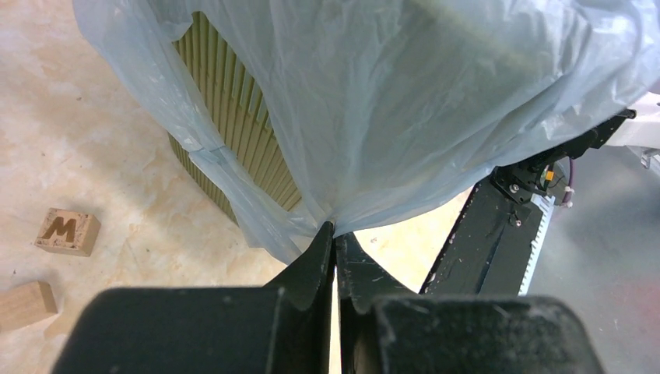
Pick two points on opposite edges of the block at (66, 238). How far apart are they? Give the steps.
Physical size ≈ 3.2 cm
Edges: (64, 253), (71, 211)
Size in pixels = √((71 - 64)² + (253 - 211)²) = 43 px
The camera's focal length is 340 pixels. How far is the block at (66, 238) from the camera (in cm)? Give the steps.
Depth = focal length × physical size / size in pixels = 340 × 3.2 / 43 = 25.3 cm
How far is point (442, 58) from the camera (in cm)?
8.5
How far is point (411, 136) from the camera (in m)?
0.101
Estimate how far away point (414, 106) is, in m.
0.096
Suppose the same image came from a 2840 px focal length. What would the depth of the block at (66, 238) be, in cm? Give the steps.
Depth = focal length × physical size / size in pixels = 2840 × 3.2 / 43 = 211.3 cm
